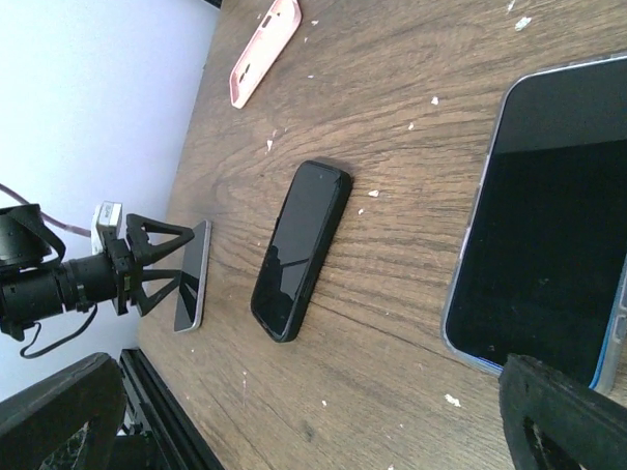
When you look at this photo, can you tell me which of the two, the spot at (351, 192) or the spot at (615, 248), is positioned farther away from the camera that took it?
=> The spot at (351, 192) is the more distant one.
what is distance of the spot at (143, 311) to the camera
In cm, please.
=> About 52.3 centimeters from the camera.
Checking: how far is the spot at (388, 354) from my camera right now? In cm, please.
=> The spot at (388, 354) sits about 25.5 centimeters away.
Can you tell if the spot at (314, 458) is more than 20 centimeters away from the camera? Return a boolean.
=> true
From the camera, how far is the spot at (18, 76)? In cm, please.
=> It's 64.3 centimeters away.
